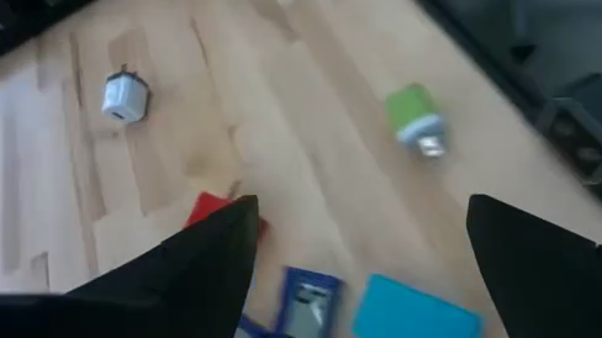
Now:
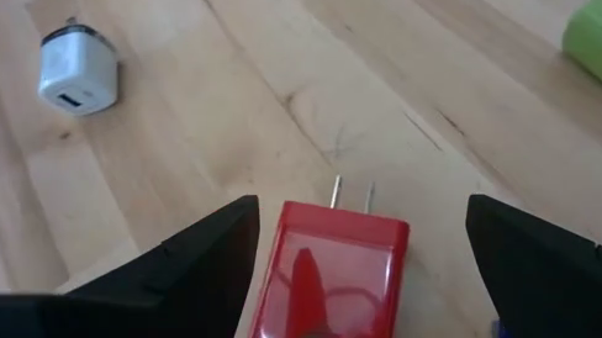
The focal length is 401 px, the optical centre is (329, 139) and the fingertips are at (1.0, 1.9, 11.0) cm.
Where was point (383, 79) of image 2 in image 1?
[286, 123]
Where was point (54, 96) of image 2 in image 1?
[109, 113]
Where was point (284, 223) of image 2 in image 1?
[198, 203]
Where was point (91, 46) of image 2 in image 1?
[132, 86]
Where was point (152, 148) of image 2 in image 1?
[157, 148]
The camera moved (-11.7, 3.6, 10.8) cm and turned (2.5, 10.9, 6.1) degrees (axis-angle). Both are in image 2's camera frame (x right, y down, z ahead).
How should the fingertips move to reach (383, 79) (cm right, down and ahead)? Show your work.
In image 1: (286, 123)
Lens distortion: small
With the camera's turn undone = (286, 123) rotated by (-2.5, -10.9, -6.1) degrees = (206, 149)
Parallax in x = 206 - 383 = -177 px
Pixels from centre = 206 - 329 = -123 px
Depth = (focal length · move right - pixels from centre · move ahead) / parallax = (401 · (-11.7) - (-123) · 10.8) / (-177) = (-4691.7 - (-1328.4)) / (-177) = -3363.3 / (-177) = 19.0 cm
Right of the camera = (x - centre x) · depth / focal length = (383 - 329) · 19.0 / 401 = 2.6 cm
Down from the camera = (y - centre y) · depth / focal length = (79 - 139) · 19.0 / 401 = -2.8 cm
From the fingertips = (right, down, depth) - fingertips = (2.6, -2.8, 19.0) - (1.0, 1.9, 11.0) = (1.6, -4.7, 8.0) cm
If I closed now, would that point be between the fingertips? no
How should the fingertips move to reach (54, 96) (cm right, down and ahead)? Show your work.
In image 1: (109, 113)
Lens distortion: small
With the camera's turn undone = (109, 113) rotated by (-2.5, -10.9, -6.1) degrees = (-4, 159)
Parallax in y = 159 - 96 = 63 px
Pixels from centre = 159 - 139 = 20 px
Depth = (focal length · move down - pixels from centre · move ahead) / parallax = (401 · 3.6 - 20 · 10.8) / 63 = (1443.6 - 216) / 63 = 1227.6 / 63 = 19.5 cm
Right of the camera = (x - centre x) · depth / focal length = (54 - 329) · 19.5 / 401 = -13.4 cm
Down from the camera = (y - centre y) · depth / focal length = (96 - 139) · 19.5 / 401 = -2.1 cm
From the fingertips = (right, down, depth) - fingertips = (-13.4, -2.1, 19.5) - (1.0, 1.9, 11.0) = (-14.4, -4.0, 8.5) cm
If I closed now, would that point be between the fingertips? no
